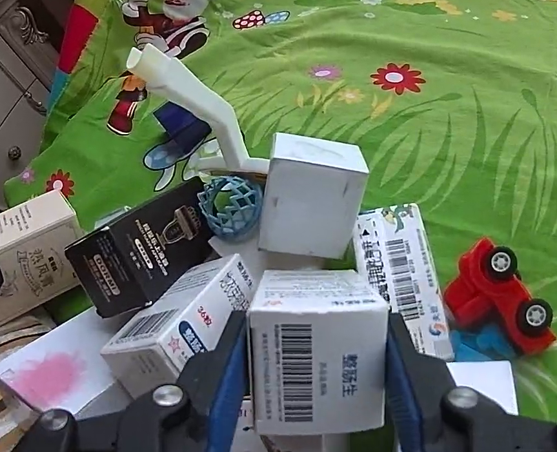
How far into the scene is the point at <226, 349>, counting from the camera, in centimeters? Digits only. 9.9
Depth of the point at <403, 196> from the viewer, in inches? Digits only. 8.2
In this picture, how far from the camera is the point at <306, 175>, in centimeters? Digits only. 15.7
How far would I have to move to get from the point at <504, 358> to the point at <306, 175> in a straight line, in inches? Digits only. 4.3
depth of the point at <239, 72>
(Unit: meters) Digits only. 0.328
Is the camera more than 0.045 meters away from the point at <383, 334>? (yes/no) Yes
